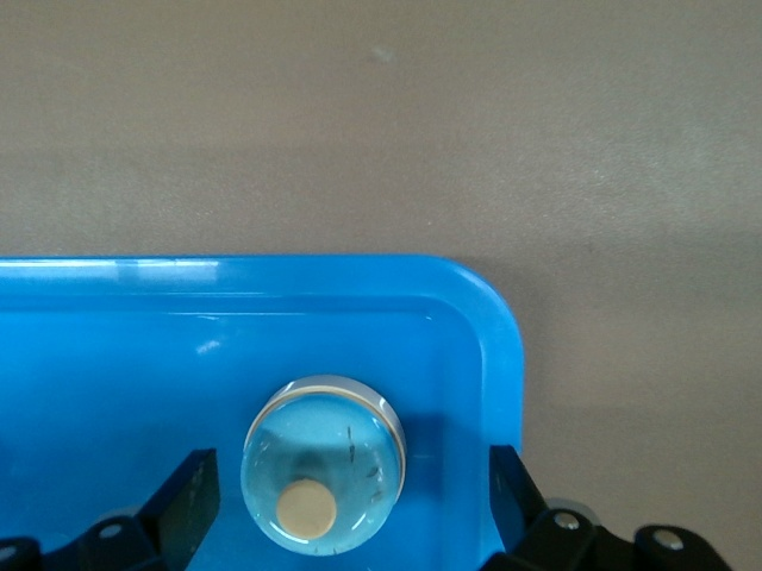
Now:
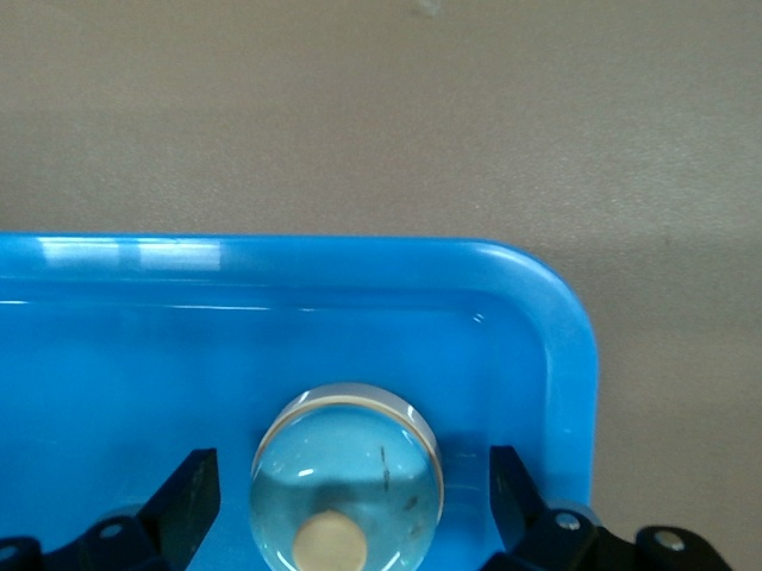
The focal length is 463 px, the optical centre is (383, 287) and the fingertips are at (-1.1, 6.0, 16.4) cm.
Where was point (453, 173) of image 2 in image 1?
[408, 195]
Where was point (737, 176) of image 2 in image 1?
[647, 193]
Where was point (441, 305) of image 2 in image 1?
[398, 308]
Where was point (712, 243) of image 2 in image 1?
[628, 250]
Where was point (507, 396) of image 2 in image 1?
[455, 382]
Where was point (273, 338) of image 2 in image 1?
[261, 338]
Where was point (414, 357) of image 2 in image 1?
[379, 351]
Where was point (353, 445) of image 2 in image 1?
[325, 426]
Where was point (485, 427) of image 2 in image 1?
[437, 408]
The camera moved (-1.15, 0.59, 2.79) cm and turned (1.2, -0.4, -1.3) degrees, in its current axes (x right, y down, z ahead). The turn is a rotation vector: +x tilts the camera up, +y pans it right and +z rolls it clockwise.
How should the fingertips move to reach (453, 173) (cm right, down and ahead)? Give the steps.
Same point in image 1: (408, 195)
Lens distortion: small
Corrected for the turn = (408, 195) rotated by (-1.2, 0.4, 1.3) degrees = (413, 206)
Parallax in x = 413 - 453 = -40 px
Pixels from centre = 413 - 383 = 30 px
Depth = (focal length · move right - pixels from centre · move ahead) / parallax = (463 · (-1.15) - 30 · 2.79) / (-40) = (-532.45 - 83.7) / (-40) = -616.15 / (-40) = 15.4 cm
Right of the camera = (x - centre x) · depth / focal length = (453 - 383) · 15.4 / 463 = 2.3 cm
Down from the camera = (y - centre y) · depth / focal length = (173 - 287) · 15.4 / 463 = -3.8 cm
From the fingertips = (right, down, depth) - fingertips = (2.3, -3.8, 15.4) - (-1.1, 6.0, 16.4) = (3.4, -9.8, -1.0) cm
Would the fingertips close on that exact spot? no
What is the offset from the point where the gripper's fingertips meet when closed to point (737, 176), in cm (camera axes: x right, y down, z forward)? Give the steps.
Same point in image 1: (647, 193)
Lens distortion: small
Corrected for the turn = (647, 193) rotated by (-1.2, 0.4, 1.3) degrees = (652, 209)
Parallax in x = 652 - 737 = -85 px
Pixels from centre = 652 - 383 = 269 px
Depth = (focal length · move right - pixels from centre · move ahead) / parallax = (463 · (-1.15) - 269 · 2.79) / (-85) = (-532.45 - 750.51) / (-85) = -1282.96 / (-85) = 15.1 cm
Right of the camera ≈ 11.7 cm
Down from the camera ≈ -3.7 cm
From the fingertips = (right, down, depth) - fingertips = (11.7, -3.7, 15.1) - (-1.1, 6.0, 16.4) = (12.8, -9.7, -1.3) cm
Would the fingertips close on that exact spot? no
